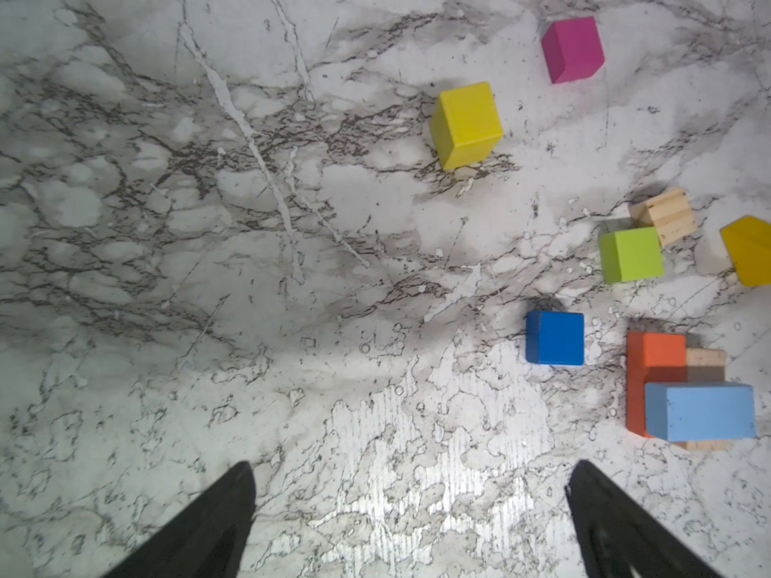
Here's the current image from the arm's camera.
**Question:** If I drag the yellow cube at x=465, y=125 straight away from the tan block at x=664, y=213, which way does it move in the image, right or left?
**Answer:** Left.

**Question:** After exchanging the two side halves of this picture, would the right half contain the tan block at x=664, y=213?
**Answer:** No.

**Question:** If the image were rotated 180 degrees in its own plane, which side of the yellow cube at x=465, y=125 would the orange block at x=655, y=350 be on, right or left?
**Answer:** Left.

